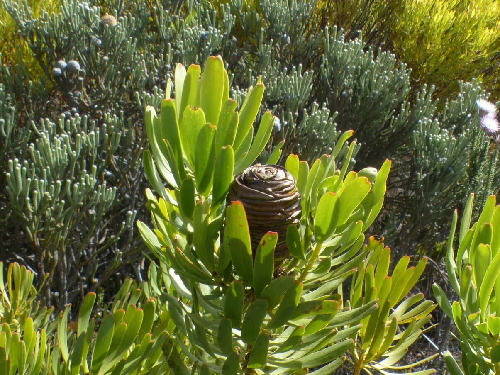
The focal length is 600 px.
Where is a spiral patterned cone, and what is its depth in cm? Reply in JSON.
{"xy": [268, 203], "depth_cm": 29.5}
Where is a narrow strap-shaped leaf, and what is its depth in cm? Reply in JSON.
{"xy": [249, 112], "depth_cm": 31.7}
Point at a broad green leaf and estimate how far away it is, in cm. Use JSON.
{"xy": [239, 241], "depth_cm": 27.4}
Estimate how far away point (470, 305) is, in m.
0.314
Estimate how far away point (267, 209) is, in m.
0.295
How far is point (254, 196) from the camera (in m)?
0.294
